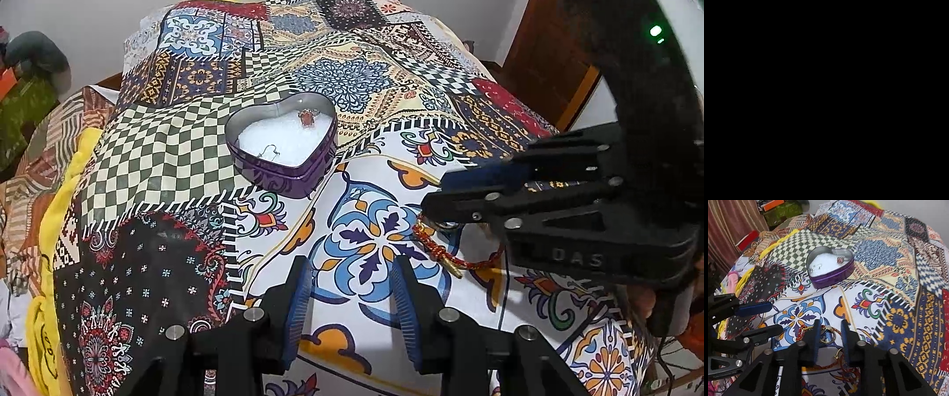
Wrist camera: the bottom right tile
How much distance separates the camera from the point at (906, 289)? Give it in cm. ~15.3 cm
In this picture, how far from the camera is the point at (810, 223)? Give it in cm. ~41.9 cm
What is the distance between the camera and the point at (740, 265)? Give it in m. ~0.569 m
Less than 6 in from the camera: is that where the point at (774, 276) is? no
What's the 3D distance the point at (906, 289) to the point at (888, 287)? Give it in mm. ~39 mm
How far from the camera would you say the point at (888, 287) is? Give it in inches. ~6.1 in
